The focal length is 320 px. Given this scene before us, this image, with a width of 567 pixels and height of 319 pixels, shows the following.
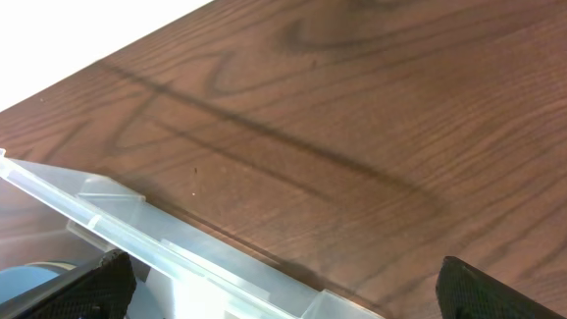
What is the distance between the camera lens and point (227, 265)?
309 millimetres

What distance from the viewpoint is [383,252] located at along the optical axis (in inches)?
10.95

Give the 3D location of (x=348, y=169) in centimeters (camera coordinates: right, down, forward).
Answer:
(6.0, 0.9, 29.3)

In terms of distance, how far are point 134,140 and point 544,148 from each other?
0.388 m

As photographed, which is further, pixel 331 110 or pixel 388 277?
pixel 331 110

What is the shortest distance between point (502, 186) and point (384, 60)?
14.8 cm

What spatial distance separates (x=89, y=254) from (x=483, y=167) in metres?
0.405

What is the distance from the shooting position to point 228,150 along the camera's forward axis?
1.059 ft

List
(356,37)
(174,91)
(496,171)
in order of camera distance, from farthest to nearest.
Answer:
1. (174,91)
2. (356,37)
3. (496,171)

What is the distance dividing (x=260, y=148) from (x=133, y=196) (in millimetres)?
148

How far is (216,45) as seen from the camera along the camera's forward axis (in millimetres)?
338

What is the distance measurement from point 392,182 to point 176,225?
21.7cm

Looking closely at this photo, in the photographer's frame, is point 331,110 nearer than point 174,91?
Yes

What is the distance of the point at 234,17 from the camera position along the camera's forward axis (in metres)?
0.336

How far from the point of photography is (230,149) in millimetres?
322

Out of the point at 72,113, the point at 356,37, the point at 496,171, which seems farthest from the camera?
the point at 72,113

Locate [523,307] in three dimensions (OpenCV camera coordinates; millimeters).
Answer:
(49, 30, 64)

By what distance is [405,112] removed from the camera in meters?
0.286

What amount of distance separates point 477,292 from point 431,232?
0.213 m

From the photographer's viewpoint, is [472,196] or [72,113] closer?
[472,196]

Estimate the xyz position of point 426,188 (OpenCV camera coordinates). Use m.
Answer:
(0.124, 0.026, 0.276)

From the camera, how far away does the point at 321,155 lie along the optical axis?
0.985 ft

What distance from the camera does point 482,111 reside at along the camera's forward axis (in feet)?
0.891
